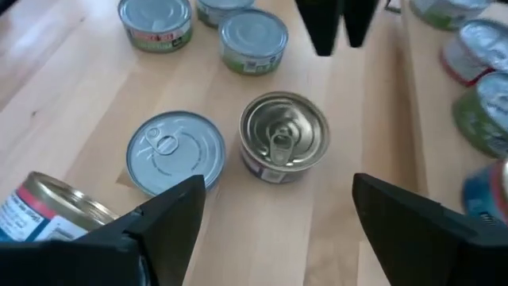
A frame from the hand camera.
If the pull-tab lid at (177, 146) were pushed to the left in the image, would it end up nearer the photo's centre? -> no
If x were measured leftward from the right edge, which of the pull-tab lid and the image centre would have the higher x, the centre or the object? -> the object
